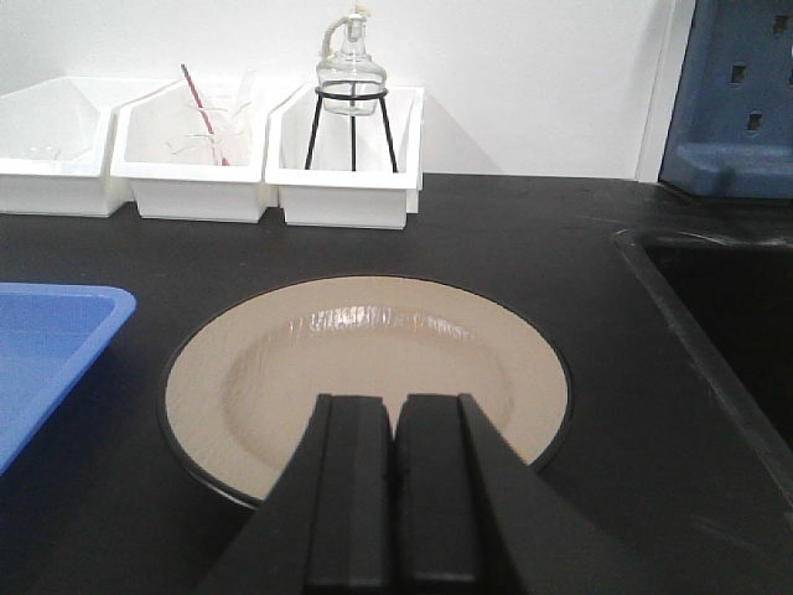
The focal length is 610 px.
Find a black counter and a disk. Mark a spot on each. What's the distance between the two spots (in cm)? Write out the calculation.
Black counter: pixel (596, 237), depth ~ 64.1 cm
Disk: pixel (372, 360), depth ~ 39.4 cm
Gap across the image ~ 24.4 cm
Depth gap = 64.1 - 39.4 = 24.7 cm
Distance = sqrt(gap across the image**2 + depth gap**2) = sqrt(24.4**2 + 24.7**2) = 34.7 cm
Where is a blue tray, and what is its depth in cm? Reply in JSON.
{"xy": [48, 335], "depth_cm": 45.2}
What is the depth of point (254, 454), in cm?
30.9
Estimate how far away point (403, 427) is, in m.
0.10
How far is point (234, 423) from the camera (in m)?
0.33
